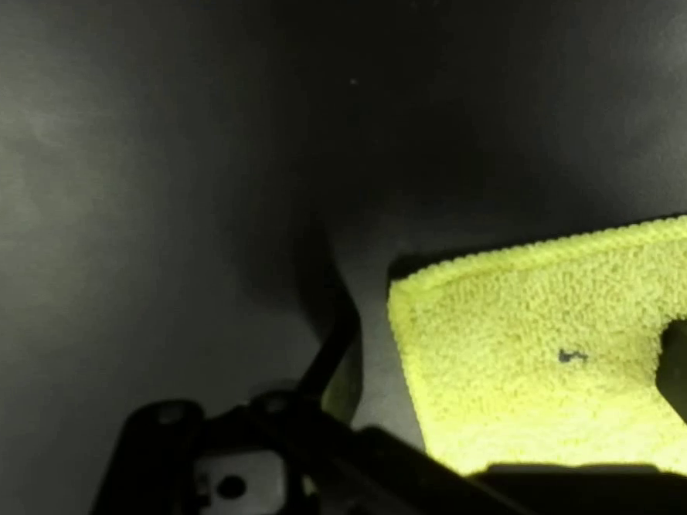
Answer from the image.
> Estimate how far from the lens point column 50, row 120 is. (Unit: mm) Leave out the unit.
136
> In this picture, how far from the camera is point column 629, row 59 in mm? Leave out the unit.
124
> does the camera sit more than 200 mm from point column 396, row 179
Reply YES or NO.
NO
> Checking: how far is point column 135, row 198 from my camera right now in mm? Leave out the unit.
144
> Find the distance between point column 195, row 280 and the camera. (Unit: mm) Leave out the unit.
154
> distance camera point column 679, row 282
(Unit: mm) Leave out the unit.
142
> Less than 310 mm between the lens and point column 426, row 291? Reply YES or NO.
YES
